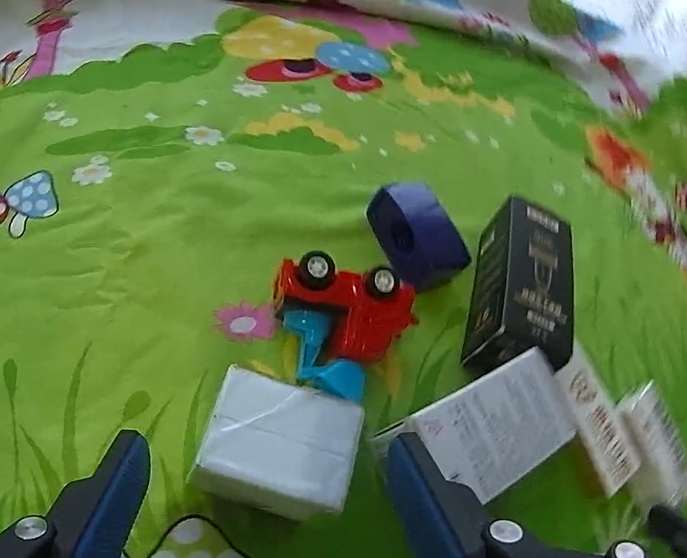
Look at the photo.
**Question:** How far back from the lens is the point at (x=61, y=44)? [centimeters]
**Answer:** approx. 25 cm

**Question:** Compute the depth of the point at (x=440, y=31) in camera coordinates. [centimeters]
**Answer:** approx. 39 cm

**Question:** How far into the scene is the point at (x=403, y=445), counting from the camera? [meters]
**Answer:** approx. 0.11 m

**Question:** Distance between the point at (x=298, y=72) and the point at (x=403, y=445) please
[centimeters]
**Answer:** approx. 26 cm

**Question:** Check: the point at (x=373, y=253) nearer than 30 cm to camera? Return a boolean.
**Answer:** true

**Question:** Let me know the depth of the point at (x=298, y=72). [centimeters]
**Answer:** approx. 29 cm

